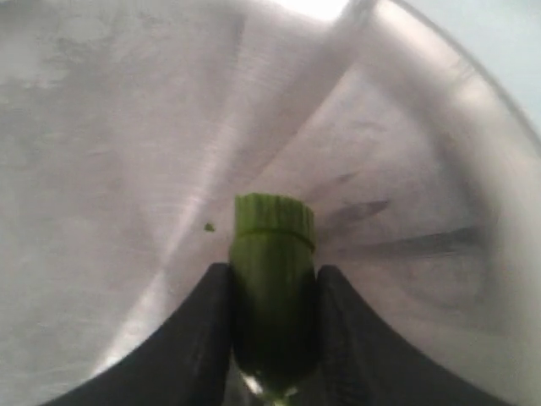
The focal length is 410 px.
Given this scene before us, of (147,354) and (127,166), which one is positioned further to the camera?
(127,166)

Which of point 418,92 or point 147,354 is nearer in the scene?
point 147,354

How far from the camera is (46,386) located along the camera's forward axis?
0.429ft

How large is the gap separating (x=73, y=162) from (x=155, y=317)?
0.213 feet

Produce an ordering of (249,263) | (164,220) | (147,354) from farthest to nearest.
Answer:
(164,220), (249,263), (147,354)

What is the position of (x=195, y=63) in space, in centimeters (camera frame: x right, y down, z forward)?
(-3.0, -4.9, 17.0)

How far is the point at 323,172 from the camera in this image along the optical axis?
154 millimetres

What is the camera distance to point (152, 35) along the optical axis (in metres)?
0.175

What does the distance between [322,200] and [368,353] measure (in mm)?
80

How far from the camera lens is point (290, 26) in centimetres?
17.5

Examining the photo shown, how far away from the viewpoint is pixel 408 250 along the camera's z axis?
142 millimetres

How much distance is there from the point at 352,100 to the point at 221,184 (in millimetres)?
61

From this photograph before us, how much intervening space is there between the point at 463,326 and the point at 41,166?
156 mm

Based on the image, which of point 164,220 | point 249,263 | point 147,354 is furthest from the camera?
point 164,220

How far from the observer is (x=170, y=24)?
0.580ft

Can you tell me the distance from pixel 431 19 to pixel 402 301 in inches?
4.41

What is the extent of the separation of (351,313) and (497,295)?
74 millimetres

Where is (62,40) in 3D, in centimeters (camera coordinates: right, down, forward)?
(-8.6, -6.0, 17.4)

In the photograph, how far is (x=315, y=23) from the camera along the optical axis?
0.174m

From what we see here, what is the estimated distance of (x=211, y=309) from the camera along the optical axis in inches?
3.54

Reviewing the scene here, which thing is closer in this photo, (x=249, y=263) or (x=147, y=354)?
(x=147, y=354)

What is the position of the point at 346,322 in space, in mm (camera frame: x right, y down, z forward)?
(16, 28, 85)

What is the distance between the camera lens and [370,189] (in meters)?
0.151
